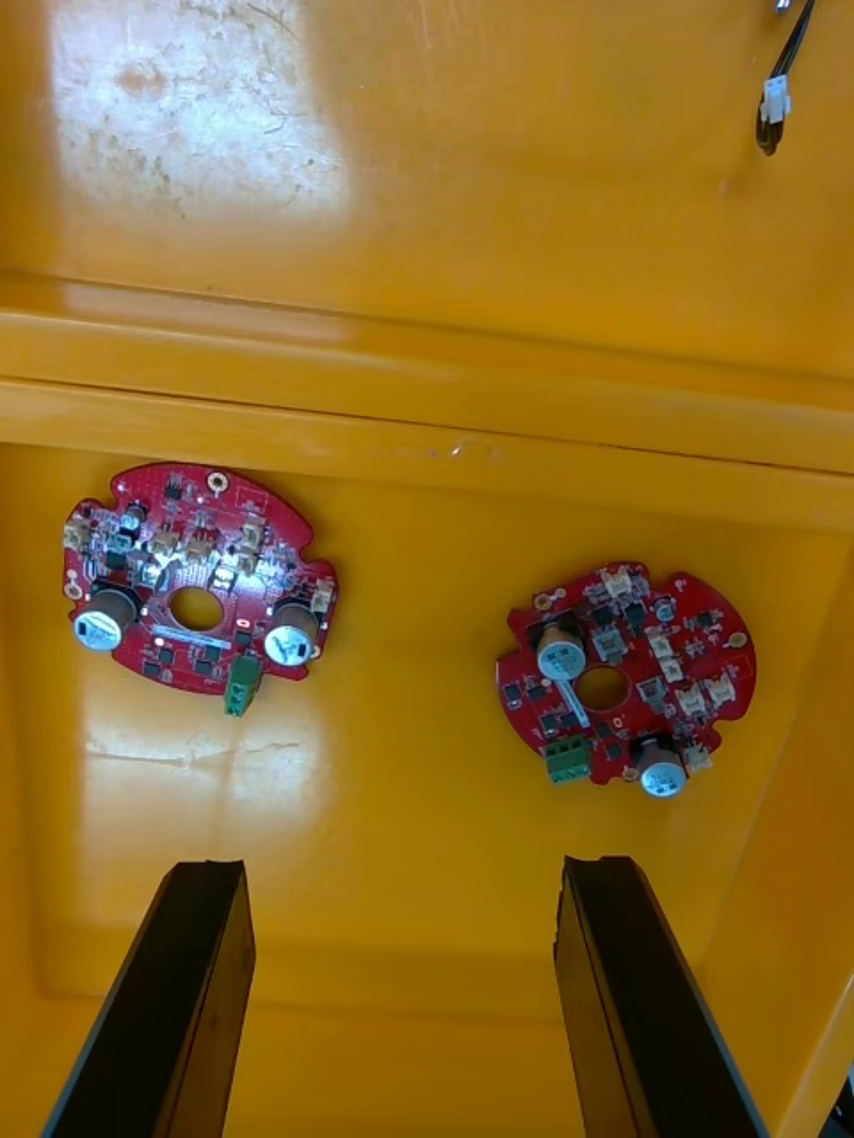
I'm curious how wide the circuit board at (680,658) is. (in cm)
9.2 centimetres
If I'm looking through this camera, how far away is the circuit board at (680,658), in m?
0.247 metres
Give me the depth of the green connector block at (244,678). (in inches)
9.7 inches
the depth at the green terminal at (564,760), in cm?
26.1 centimetres
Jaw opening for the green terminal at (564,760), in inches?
0.7 inches
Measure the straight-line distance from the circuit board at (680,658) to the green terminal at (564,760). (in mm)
57 millimetres
